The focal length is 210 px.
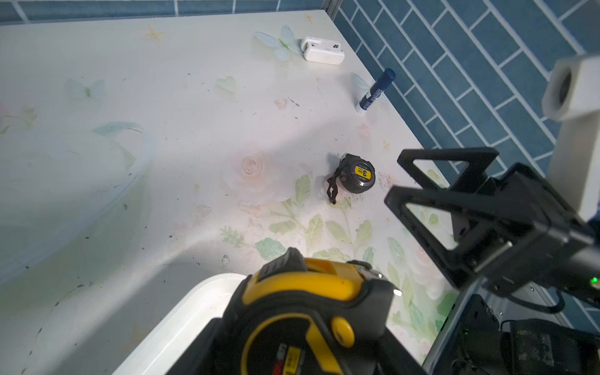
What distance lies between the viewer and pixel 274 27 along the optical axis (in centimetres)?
46.7

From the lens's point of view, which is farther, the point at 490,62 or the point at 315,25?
the point at 315,25

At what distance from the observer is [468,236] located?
5.30 inches

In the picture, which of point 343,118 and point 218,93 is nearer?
point 218,93

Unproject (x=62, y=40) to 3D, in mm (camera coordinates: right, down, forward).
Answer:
(-315, -207, 288)

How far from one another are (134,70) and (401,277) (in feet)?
1.754

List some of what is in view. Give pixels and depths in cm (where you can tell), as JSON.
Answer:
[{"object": "grey tape measure", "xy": [357, 173], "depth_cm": 36.0}, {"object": "table", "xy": [162, 97], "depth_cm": 31.6}, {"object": "yellow-and-black tape measure", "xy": [308, 312]}]

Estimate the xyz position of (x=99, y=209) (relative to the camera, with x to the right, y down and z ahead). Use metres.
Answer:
(-0.225, 0.008, 0.244)

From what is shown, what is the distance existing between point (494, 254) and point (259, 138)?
321 millimetres

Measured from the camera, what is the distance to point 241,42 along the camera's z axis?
0.413 metres

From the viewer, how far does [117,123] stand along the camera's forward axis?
28.0 centimetres

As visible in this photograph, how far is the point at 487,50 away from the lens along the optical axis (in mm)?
416

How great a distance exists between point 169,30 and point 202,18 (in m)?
0.072

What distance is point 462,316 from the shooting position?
0.383 metres

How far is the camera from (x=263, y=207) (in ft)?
1.055

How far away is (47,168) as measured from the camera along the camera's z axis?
237mm

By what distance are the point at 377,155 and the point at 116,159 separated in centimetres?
45.8

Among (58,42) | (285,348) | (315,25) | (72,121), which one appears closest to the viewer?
(285,348)
